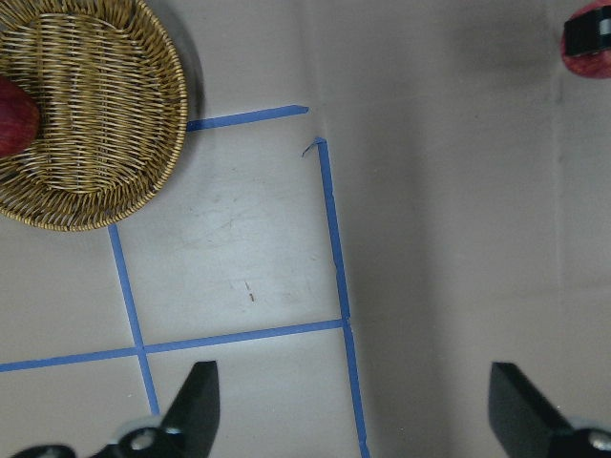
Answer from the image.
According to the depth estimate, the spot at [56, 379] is 20.6 in from the camera.
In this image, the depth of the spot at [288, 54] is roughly 17.4 in.
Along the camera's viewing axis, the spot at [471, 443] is 21.2 in out.
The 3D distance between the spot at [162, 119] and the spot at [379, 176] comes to 8.9 in.
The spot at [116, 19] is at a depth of 16.7 in.
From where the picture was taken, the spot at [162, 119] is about 17.5 in away.
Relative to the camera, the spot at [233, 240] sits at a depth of 19.0 in.
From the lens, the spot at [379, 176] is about 18.4 in away.
